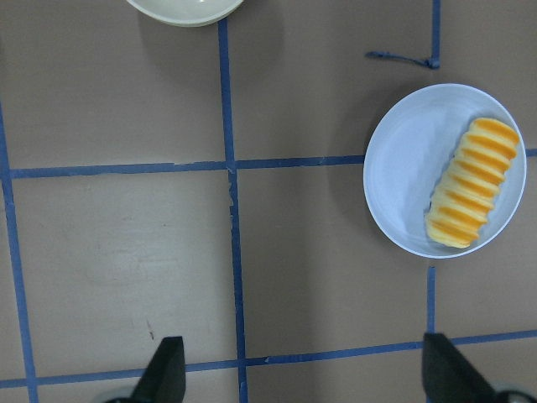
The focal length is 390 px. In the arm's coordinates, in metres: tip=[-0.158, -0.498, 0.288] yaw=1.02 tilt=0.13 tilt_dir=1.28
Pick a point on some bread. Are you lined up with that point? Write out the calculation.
Bread: at (470, 193)
Spot straight below the gripper: (252, 232)
Gap right in the picture: about 0.242 m
Gap up in the picture: about 0.042 m
Picture right, in the arm's axes = (cos(yaw), sin(yaw)) = (cos(1.02), sin(1.02)) = (0.523, 0.852)
Picture up, in the arm's axes = (-sin(yaw), cos(yaw)) = (-0.852, 0.523)
Move = gap right * picture right + gap up * picture up = 0.242 * (0.523, 0.852) + 0.042 * (-0.852, 0.523) = (0.091, 0.228) m
Goal = tip + move = (-0.158, -0.498) + (0.091, 0.228) = (-0.067, -0.270) m
Length of the move = sqrt(0.091^2 + 0.228^2) = 0.245 m
Lined up (within 0.02 m)? 0.245 >= 0.02, so no
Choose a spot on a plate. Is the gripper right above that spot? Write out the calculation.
Plate: at (402, 168)
Spot straight below the gripper: (252, 232)
Gap right in the picture: about 0.181 m
Gap up in the picture: about 0.071 m
Picture right, in the arm's axes = (cos(yaw), sin(yaw)) = (cos(1.02), sin(1.02)) = (0.523, 0.852)
Picture up, in the arm's axes = (-sin(yaw), cos(yaw)) = (-0.852, 0.523)
Move = gap right * picture right + gap up * picture up = 0.181 * (0.523, 0.852) + 0.071 * (-0.852, 0.523) = (0.034, 0.191) m
Goal = tip + move = (-0.158, -0.498) + (0.034, 0.191) = (-0.124, -0.307) m
Length of the move = sqrt(0.034^2 + 0.191^2) = 0.194 m
Lined up (within 0.02 m)? 0.194 >= 0.02, so no
